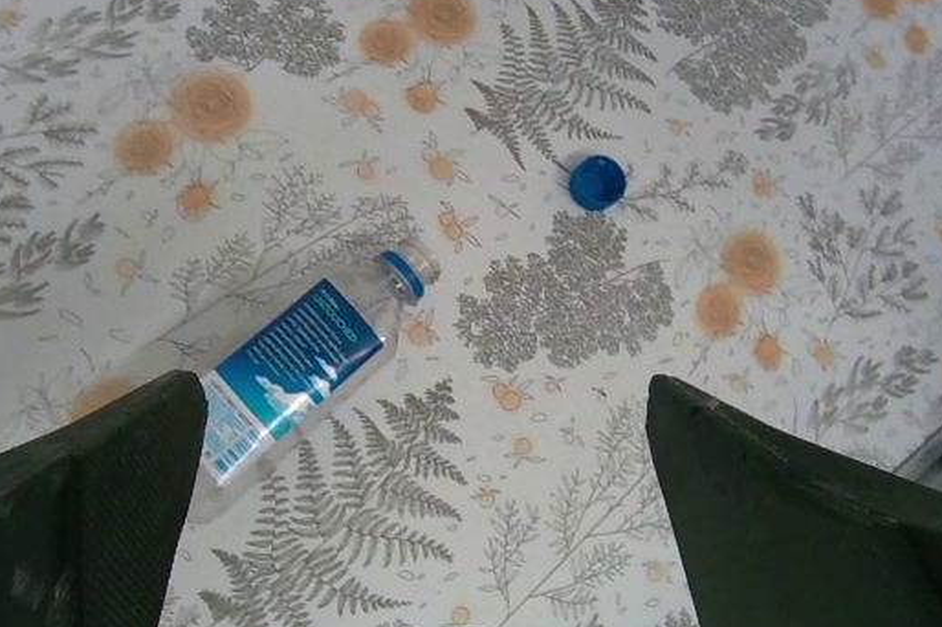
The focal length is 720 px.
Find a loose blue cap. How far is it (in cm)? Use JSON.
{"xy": [596, 182], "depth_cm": 41.8}
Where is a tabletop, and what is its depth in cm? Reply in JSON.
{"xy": [864, 76], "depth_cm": 48.9}
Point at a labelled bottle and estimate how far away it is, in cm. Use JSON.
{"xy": [295, 360], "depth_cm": 30.5}
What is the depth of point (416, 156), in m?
0.402
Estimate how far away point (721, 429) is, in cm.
10.9
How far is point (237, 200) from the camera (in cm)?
37.4
